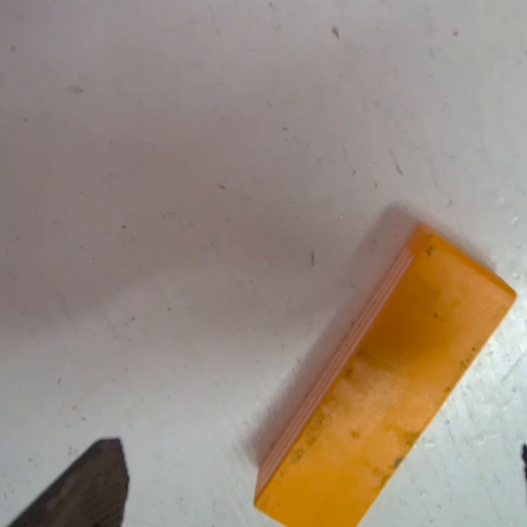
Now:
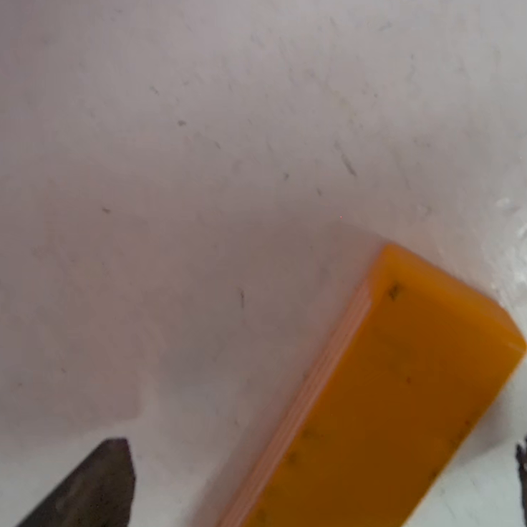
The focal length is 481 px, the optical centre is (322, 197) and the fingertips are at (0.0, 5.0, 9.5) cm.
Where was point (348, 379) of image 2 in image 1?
[392, 313]
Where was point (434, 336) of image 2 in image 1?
[453, 284]
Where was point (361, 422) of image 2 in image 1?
[398, 346]
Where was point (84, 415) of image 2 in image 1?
[178, 345]
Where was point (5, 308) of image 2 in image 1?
[132, 256]
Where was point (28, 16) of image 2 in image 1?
[187, 48]
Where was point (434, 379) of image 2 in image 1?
[452, 316]
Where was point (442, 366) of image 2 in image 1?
[457, 307]
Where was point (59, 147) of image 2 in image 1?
[194, 139]
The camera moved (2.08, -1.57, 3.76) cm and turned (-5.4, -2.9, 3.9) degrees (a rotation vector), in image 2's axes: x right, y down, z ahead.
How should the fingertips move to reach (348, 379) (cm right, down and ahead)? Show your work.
Match in image 1: (392, 313)
Lens distortion: small
Without the rotation = (392, 313) rotated by (5.4, 2.9, -3.9) degrees = (422, 261)
Disparity in y = 261 - 379 = -118 px
Pixels from centre = 261 - 197 = 64 px
Depth = (focal length * move down - pixels from centre * move ahead) / disparity = (481 * (-1.57) - 64 * 3.76) / (-118) = (-755.17 - 240.64) / (-118) = -995.81 / (-118) = 8.4 cm
Right of the camera ≈ 0.5 cm
Down from the camera ≈ 3.0 cm
From the fingertips = (right, down, depth) - fingertips = (0.5, 3.0, 8.4) - (0.0, 5.0, 9.5) = (0.5, -2.0, -1.1) cm
If I closed now, would that point be between the fingertips? no
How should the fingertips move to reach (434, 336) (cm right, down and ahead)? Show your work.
Match in image 1: (453, 284)
Lens distortion: small
Without the rotation = (453, 284) rotated by (5.4, 2.9, -3.9) degrees = (482, 229)
Disparity in y = 229 - 336 = -107 px
Pixels from centre = 229 - 197 = 32 px
Depth = (focal length * move down - pixels from centre * move ahead) / disparity = (481 * (-1.57) - 32 * 3.76) / (-107) = (-755.17 - 120.32) / (-107) = -875.49 / (-107) = 8.2 cm
Right of the camera ≈ 1.9 cm
Down from the camera ≈ 2.2 cm
From the fingertips = (right, down, depth) - fingertips = (1.9, 2.2, 8.2) - (0.0, 5.0, 9.5) = (1.9, -2.8, -1.3) cm
If I closed now, would that point be between the fingertips? no
